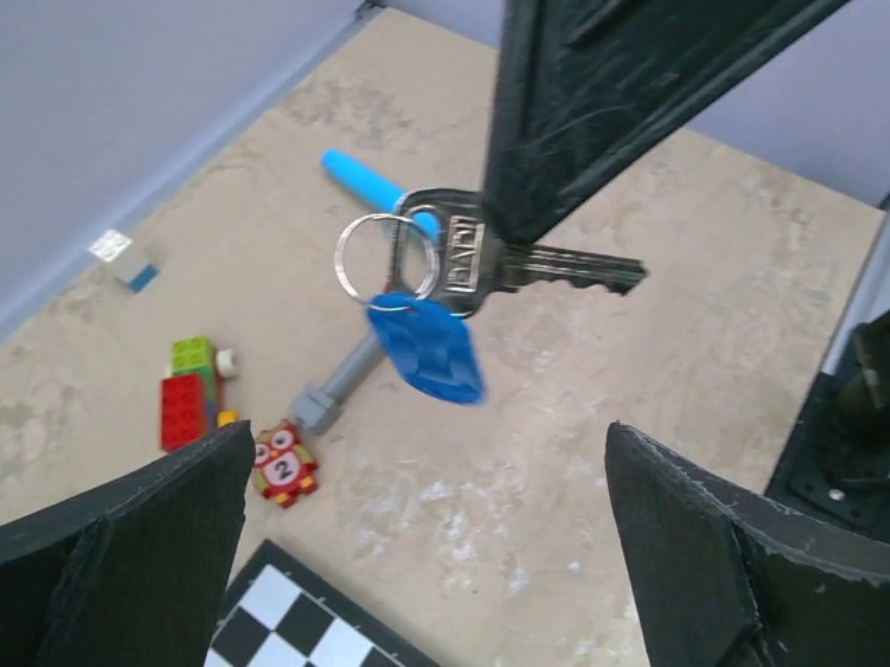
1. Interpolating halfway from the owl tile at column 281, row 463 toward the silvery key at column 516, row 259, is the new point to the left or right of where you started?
Right
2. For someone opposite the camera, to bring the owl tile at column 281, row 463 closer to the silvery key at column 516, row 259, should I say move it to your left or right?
Left
